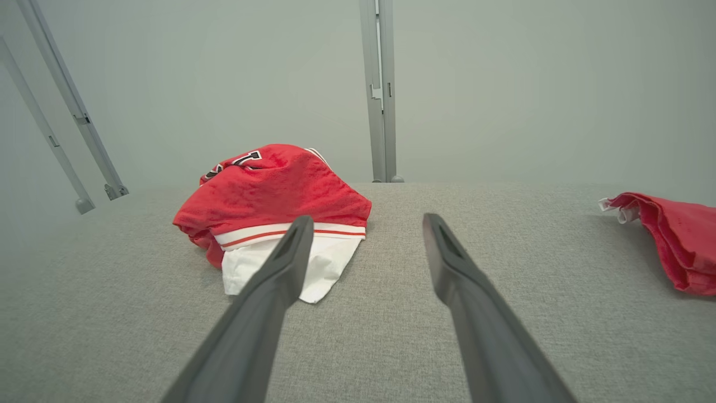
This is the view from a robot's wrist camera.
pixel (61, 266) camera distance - 36 centimetres
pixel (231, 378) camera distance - 5 centimetres
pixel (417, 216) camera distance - 37 centimetres
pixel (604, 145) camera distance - 67 centimetres
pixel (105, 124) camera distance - 93 centimetres
